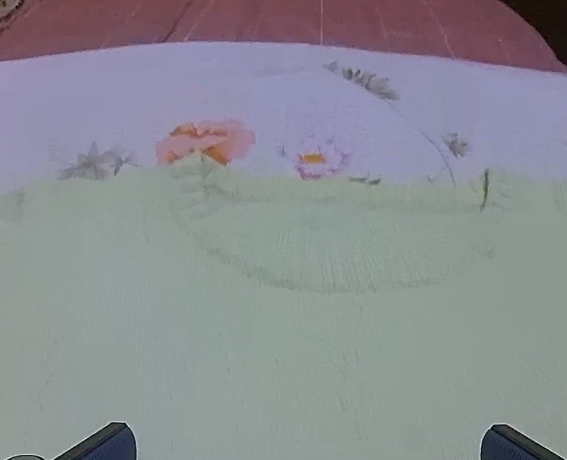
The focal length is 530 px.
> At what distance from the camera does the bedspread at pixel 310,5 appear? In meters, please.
Somewhere near 1.422 m.
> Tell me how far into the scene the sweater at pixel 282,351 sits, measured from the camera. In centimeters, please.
It's 23.7 cm away.
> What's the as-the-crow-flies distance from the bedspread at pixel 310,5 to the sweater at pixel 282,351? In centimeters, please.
approx 137.5 cm
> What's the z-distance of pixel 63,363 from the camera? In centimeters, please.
Somewhere near 22.8 cm.
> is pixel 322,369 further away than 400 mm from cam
no
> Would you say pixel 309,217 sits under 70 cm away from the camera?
yes
